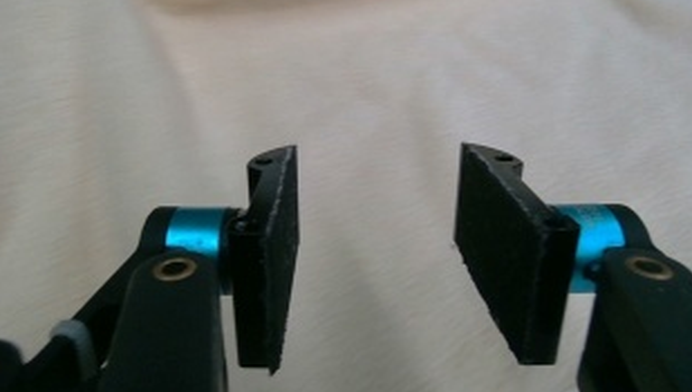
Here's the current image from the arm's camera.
Of the spot at column 442, row 281 and the spot at column 220, row 54, the camera is closer to the spot at column 442, row 281.
Straight-line distance, the spot at column 52, row 283 to the spot at column 220, row 54: 12.3 centimeters.
Seen from the camera, the spot at column 86, row 63 lies at a depth of 21.8 centimeters.
